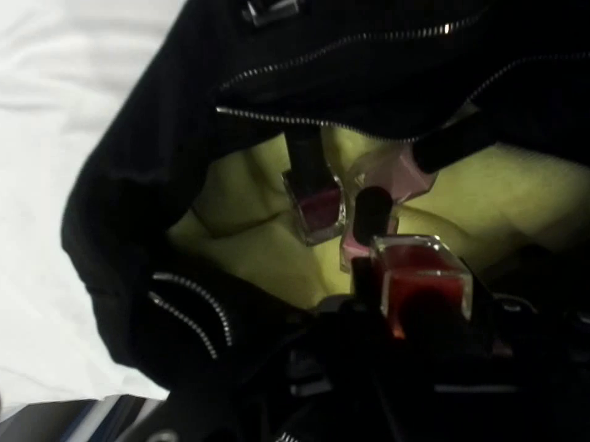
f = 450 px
**For this image, determine the depth of the surface at [329, 216]. (Unit: inches)**
9.8

**For this image, determine the depth of the surface at [439, 39]. (Unit: inches)**
7.0

**For this image, determine the depth of the surface at [101, 294]. (Unit: inches)**
6.3

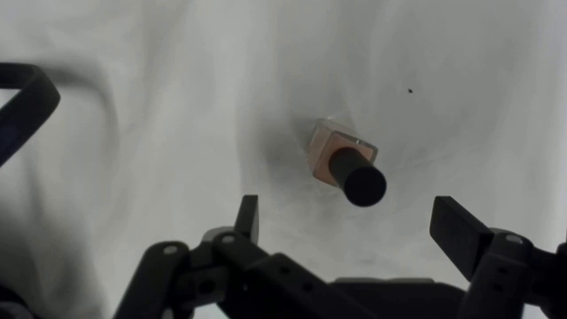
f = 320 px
**For this image, determine the depth of the surface at [510, 122]. (Unit: inches)**
8.1

**For this image, determine the depth of the surface at [424, 158]. (Unit: inches)**
8.3

**For this image, determine the depth of the surface at [43, 37]. (Unit: inches)**
7.2

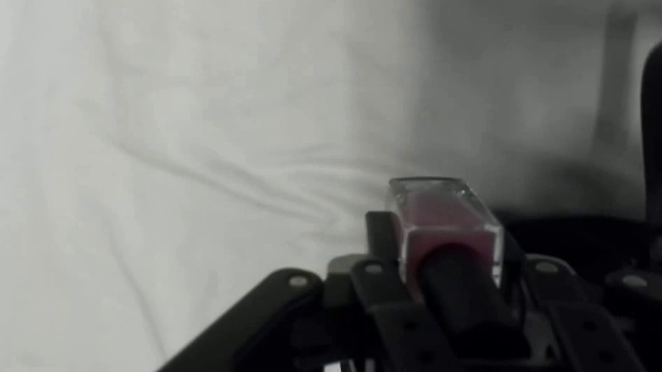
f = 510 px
**For this image, determine the depth of the surface at [70, 256]. (Unit: inches)**
16.2

**For this image, determine the depth of the surface at [5, 55]. (Unit: inches)**
13.8

**For this image, determine the depth of the surface at [43, 263]. (Unit: inches)**
16.6

